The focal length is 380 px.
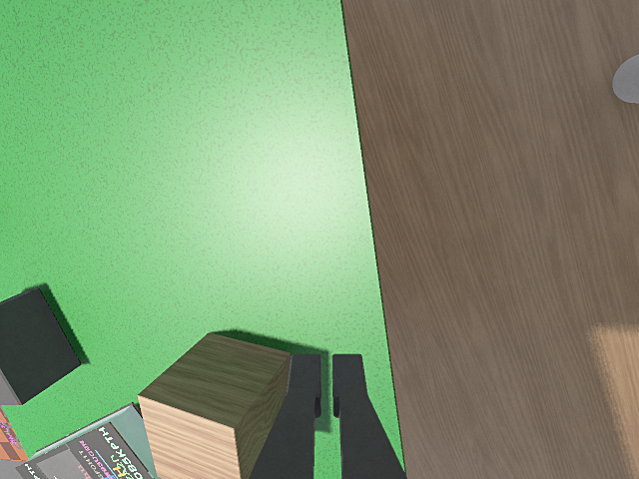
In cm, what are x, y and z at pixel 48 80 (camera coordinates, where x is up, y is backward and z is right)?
(9.0, -21.3, -15.2)

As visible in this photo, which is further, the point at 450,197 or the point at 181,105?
the point at 450,197

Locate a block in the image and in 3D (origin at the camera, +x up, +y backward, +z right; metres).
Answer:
[214,408], at (-0.079, -0.177, -0.049)

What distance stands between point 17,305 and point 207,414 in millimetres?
198

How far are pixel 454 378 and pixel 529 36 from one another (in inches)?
35.53

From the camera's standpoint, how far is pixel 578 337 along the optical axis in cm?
95.3

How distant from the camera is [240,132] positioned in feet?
0.585

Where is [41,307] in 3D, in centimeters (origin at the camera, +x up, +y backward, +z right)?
(-5.2, -28.7, -21.1)

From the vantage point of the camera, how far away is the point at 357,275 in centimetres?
18.1

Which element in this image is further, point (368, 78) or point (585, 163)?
point (368, 78)

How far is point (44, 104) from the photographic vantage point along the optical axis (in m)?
0.221

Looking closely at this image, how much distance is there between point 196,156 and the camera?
0.193 meters

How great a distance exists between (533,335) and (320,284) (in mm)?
1006

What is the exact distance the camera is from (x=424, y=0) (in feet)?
2.731

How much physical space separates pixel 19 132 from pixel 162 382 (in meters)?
0.182

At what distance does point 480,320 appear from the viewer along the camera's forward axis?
103.5cm

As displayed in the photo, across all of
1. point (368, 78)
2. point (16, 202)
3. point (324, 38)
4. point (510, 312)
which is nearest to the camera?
point (324, 38)

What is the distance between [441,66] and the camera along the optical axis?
33.98 inches
